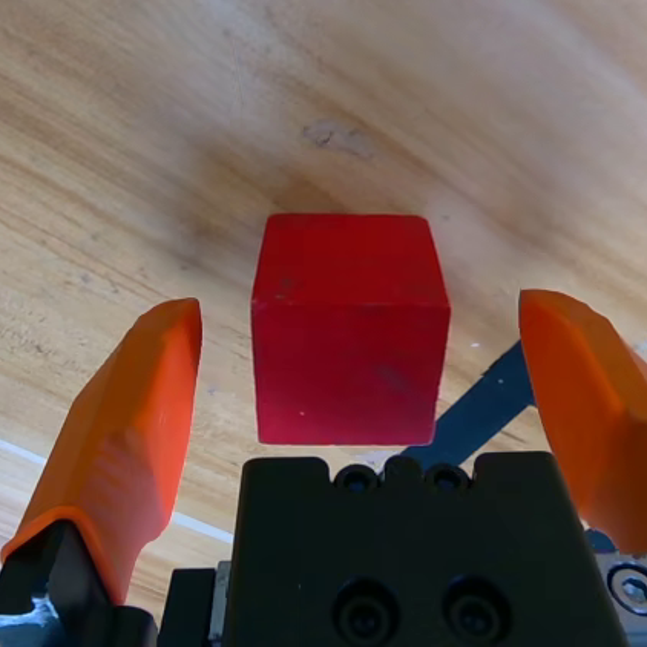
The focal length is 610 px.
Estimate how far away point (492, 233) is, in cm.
15.5
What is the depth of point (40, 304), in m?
0.167
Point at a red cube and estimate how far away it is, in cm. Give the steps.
Pixel: (350, 310)
Endpoints: (252, 329), (446, 329)
Apparent size = 446 - 252 = 194 px
Real size ≈ 3.6 cm
Depth = focal length * real size / apparent size = 610 * 3.6 / 194 = 11.3 cm
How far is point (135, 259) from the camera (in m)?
0.159
